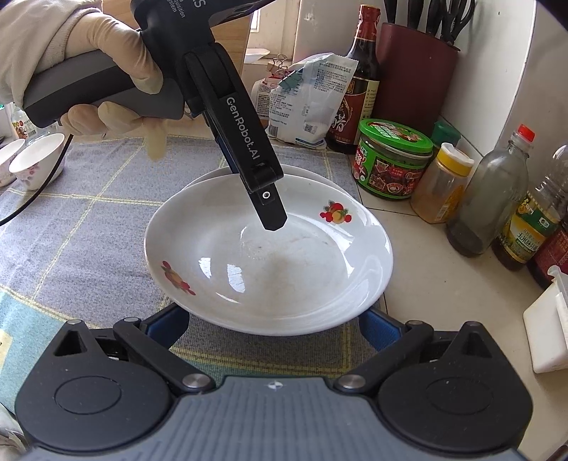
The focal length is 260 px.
### Which of these is closer to the viewer: pixel (148, 70) or pixel (369, 123)? Return JSON.
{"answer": "pixel (148, 70)"}

### If you measured from the camera, how much farther would pixel (458, 206) be than pixel (90, 259)? In cm, please. Roughly is fine. Return JSON.
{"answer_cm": 5}

### Compute the depth of pixel (343, 42) in camera coordinates. In cm, please. Roughly is fine. Return JSON.
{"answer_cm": 35}

### What is the depth value of pixel (355, 412)? In cm, please. Roughly is fine. Return JSON.
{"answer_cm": 4}

